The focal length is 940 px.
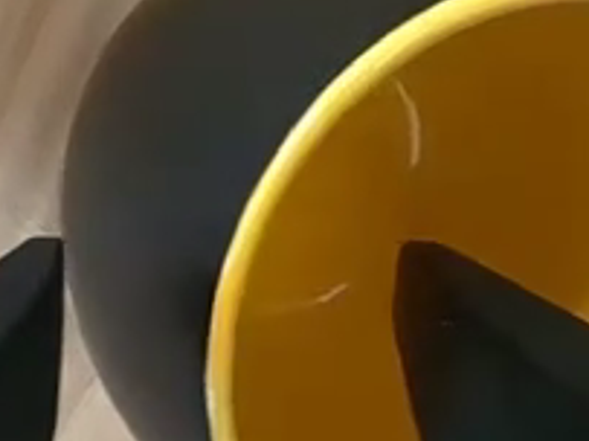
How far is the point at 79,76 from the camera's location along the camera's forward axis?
19.9 centimetres

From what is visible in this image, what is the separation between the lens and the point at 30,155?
200mm

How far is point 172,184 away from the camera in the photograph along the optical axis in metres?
0.102

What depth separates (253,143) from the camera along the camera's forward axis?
93mm

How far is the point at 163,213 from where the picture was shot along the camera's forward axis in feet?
0.335

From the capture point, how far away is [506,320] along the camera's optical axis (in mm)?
88

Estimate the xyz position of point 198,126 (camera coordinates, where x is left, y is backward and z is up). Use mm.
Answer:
(11, -102, 10)

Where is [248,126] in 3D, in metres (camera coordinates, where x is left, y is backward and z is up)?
(0.005, -0.095, 0.010)

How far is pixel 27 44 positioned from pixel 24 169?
27mm

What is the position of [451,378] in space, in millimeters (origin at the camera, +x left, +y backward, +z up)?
(-15, -95, -15)

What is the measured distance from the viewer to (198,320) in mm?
94

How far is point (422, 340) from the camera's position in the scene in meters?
0.102

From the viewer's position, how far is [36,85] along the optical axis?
0.644 feet
